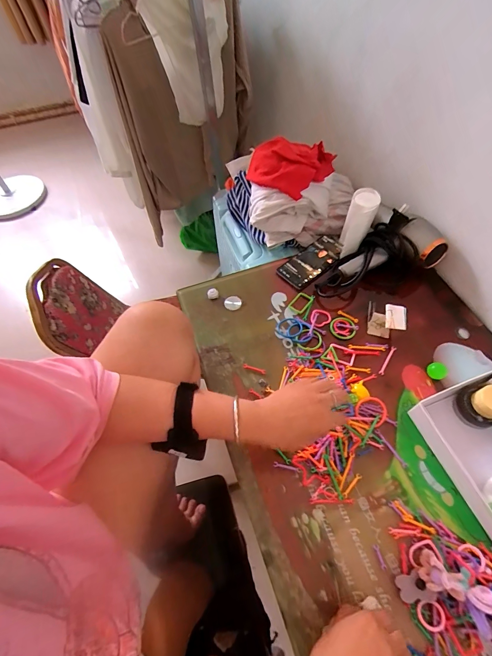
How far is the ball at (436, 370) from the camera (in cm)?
55.0
